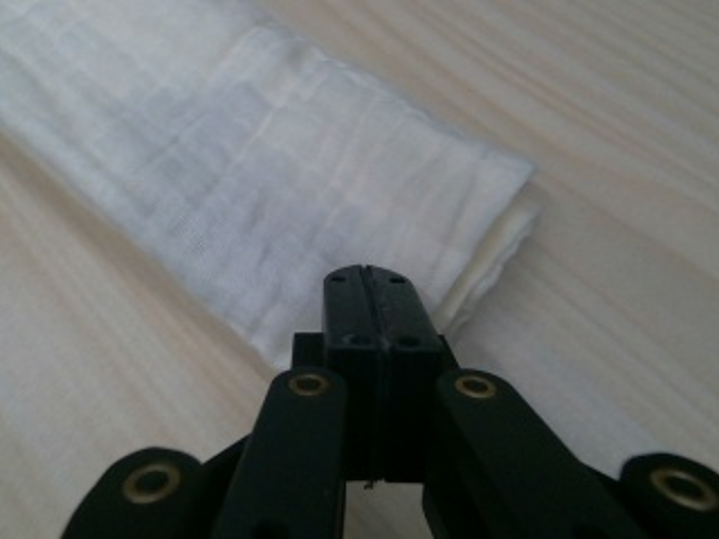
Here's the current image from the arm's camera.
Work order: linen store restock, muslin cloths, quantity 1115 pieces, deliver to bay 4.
Prompt: Of point (25, 513) and point (342, 394), which lies nearer to the camera? Reply in plain English.
Response: Looks like point (342, 394).

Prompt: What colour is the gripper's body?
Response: The gripper's body is black.

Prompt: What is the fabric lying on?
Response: The fabric is lying on a surface with a pale wood grain.

Prompt: Give the depth of point (79, 418) relative to the camera. Reply in plain English.
Response: The camera is 10.9 centimetres from point (79, 418).

Prompt: Guess how far point (313, 167) is from the lens. Reply in plain English.
Response: About 12.2 centimetres from the camera.

Prompt: If you measured from the camera, would the cloth located at (210, 169) or point (266, 430) be closer? Reply in plain English.
Response: Point (266, 430) is nearer.

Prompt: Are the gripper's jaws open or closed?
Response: Closed

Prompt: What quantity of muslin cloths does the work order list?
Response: 1115 pieces

